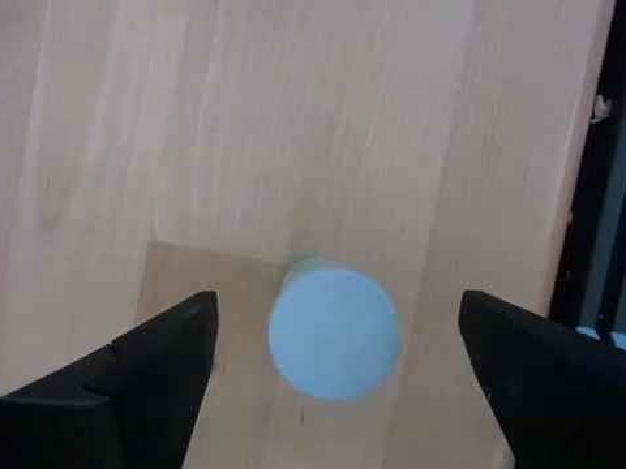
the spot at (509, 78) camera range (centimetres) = 14.7
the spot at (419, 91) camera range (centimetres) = 14.5
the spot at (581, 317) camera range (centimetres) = 15.0
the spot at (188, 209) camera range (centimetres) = 14.0
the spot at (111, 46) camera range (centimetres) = 13.7
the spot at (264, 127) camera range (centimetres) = 14.1
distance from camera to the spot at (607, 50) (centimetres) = 15.1
